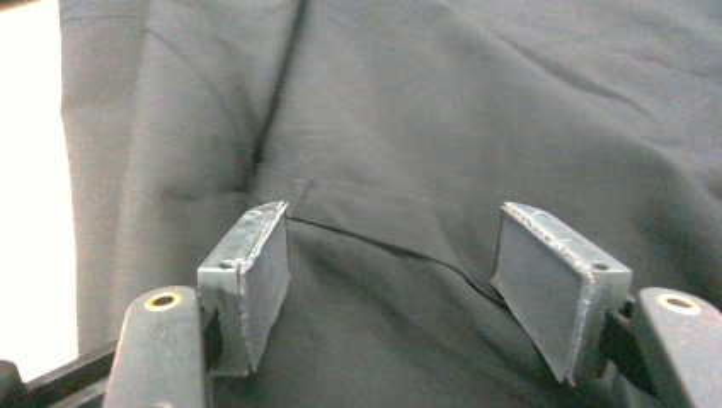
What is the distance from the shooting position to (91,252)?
0.417 ft

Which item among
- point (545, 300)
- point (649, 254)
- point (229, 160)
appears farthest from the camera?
point (229, 160)

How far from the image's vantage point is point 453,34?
0.192 m

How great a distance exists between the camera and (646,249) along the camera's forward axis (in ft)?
0.394

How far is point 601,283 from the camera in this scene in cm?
6.8

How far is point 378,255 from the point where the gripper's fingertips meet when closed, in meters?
0.014

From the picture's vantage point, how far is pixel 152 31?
0.618ft

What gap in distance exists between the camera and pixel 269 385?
9.5cm

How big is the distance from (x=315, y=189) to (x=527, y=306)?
89 mm

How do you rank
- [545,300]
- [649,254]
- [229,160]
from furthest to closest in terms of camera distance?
[229,160]
[649,254]
[545,300]

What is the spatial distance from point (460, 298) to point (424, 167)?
6.6 centimetres

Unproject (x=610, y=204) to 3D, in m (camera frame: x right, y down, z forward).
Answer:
(0.091, 0.000, 0.134)

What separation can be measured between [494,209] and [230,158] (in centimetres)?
11.1

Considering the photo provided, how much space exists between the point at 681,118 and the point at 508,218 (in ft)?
0.428

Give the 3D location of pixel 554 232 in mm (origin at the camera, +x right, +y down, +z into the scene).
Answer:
(44, 6, 83)

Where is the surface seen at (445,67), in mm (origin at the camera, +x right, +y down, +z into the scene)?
(42, -68, 184)

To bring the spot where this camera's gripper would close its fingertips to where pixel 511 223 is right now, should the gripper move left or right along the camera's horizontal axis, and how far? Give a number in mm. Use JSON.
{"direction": "right", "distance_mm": 30}

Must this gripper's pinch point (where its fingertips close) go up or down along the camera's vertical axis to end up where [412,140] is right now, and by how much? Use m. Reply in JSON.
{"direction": "up", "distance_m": 0.035}

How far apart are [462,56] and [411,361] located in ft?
0.491

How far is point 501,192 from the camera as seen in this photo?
5.67 inches

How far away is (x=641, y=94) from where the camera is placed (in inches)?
6.71

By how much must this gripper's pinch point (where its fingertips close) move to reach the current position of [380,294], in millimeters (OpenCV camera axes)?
(-3, 22, 2)

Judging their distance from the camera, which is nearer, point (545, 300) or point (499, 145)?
point (545, 300)

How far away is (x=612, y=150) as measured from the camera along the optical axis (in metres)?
0.147

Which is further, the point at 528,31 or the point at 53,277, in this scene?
the point at 528,31

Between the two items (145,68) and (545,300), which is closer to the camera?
(545,300)

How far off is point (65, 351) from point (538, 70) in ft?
0.712
